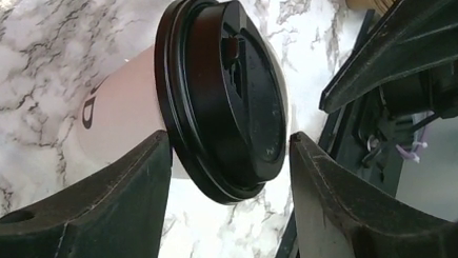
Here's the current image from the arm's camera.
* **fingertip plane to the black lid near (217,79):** 1.9 cm
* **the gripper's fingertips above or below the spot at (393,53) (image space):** below
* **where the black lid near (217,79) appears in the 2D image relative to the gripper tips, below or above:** above
